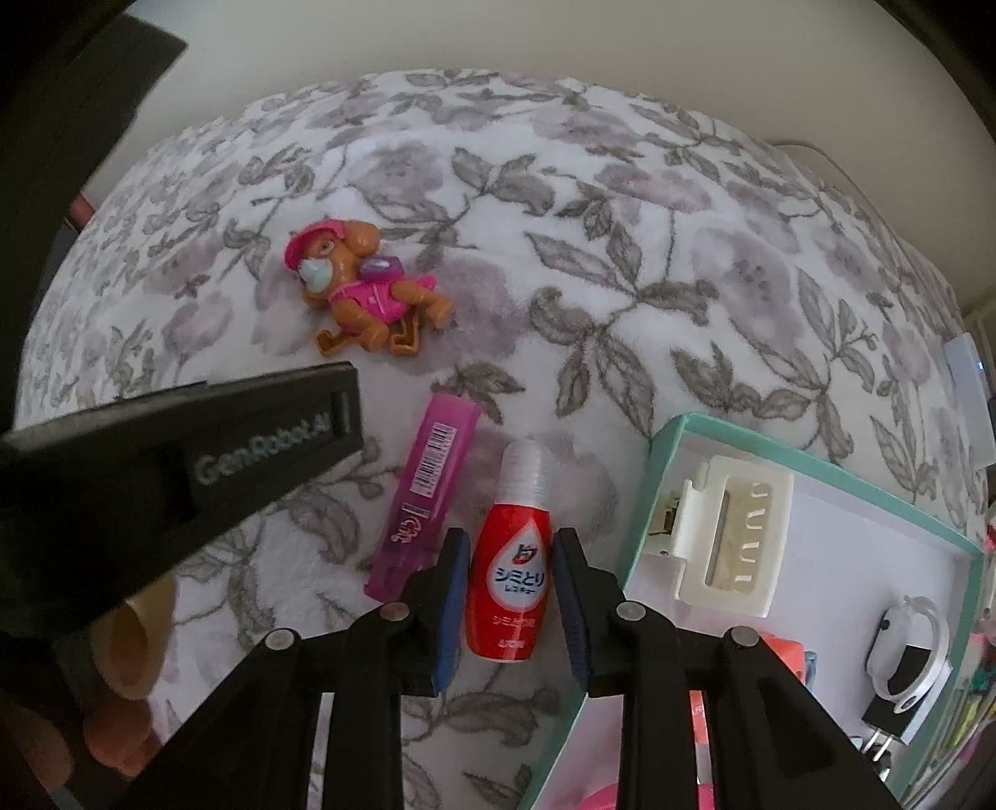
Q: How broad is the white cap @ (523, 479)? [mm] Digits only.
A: 17
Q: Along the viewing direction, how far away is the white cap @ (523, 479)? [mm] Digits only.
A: 127
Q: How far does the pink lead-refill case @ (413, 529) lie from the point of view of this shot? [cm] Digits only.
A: 13
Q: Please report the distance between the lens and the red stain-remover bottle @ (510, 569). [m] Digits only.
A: 0.11
